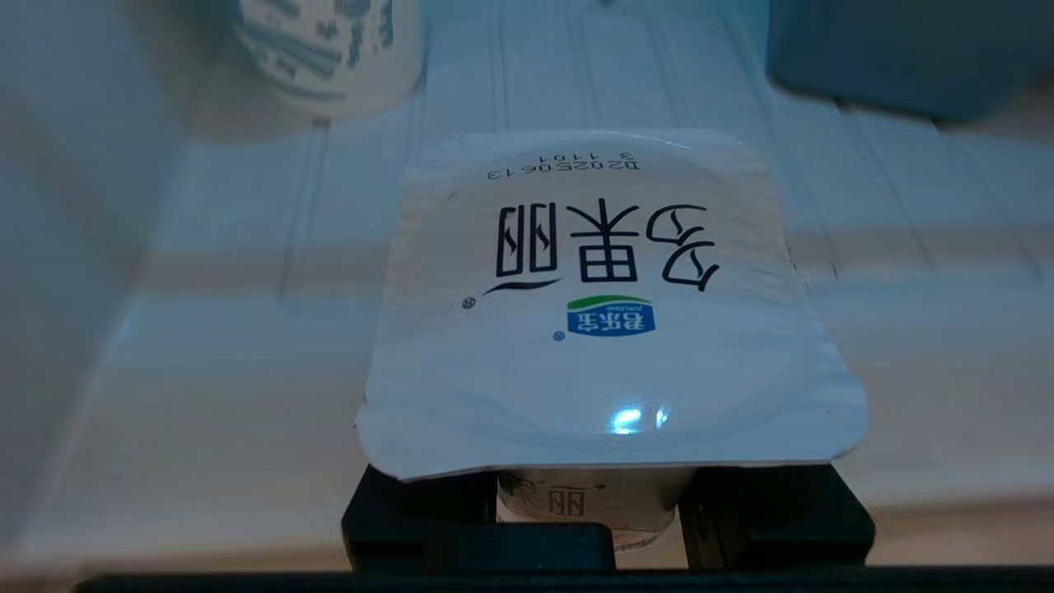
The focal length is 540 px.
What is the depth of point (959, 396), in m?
0.174
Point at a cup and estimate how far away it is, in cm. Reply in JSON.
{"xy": [334, 48], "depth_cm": 20.4}
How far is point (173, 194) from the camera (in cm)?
21.3
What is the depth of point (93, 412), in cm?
17.3
